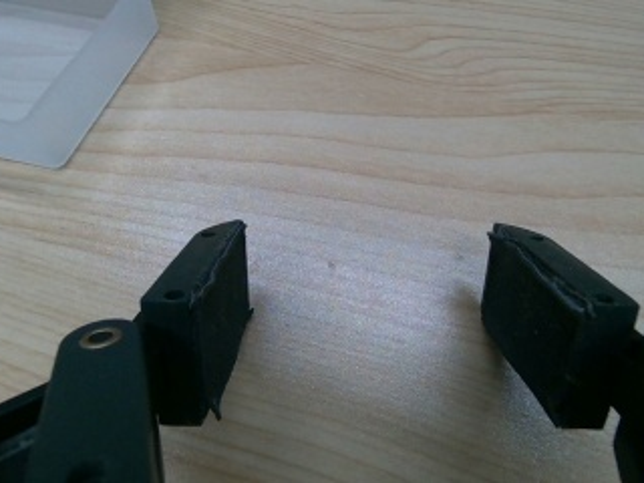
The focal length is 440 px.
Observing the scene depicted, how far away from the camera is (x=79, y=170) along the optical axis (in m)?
0.130

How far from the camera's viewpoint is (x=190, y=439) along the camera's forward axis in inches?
3.74

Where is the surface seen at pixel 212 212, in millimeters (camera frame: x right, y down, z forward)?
(-30, -8, 123)

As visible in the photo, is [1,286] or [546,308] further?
[1,286]

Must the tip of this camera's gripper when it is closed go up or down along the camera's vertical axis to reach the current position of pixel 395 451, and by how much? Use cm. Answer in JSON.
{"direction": "down", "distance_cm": 3.9}

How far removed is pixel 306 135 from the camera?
136 millimetres

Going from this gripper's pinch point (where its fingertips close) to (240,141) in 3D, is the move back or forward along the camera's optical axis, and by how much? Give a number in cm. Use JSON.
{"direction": "forward", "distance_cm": 2.3}

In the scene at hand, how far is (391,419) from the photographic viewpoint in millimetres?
97

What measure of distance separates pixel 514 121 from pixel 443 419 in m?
0.095

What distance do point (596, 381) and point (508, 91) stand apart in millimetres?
109

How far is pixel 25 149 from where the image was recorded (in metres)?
0.126

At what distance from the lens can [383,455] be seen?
0.093 meters

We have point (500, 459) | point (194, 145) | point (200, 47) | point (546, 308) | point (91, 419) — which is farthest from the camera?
point (200, 47)

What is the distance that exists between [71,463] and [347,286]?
7.5cm

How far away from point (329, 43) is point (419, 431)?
130mm

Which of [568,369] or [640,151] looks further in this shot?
[640,151]

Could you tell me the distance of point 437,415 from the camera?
97mm

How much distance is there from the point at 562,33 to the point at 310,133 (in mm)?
105

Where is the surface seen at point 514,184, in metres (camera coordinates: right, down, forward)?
(0.056, -0.017, 0.127)

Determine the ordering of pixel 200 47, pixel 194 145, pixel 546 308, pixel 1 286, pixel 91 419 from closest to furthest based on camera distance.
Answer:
pixel 91 419 < pixel 546 308 < pixel 1 286 < pixel 194 145 < pixel 200 47

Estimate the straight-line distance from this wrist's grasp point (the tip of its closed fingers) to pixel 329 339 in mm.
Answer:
21

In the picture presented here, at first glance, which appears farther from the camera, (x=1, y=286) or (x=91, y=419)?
(x=1, y=286)

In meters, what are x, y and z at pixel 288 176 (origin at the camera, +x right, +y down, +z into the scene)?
(-0.010, -0.019, 0.129)

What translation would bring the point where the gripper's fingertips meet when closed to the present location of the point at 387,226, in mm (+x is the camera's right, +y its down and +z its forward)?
(7, -11, 8)

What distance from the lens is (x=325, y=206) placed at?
0.123 meters

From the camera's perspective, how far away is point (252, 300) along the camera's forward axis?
11.1 cm
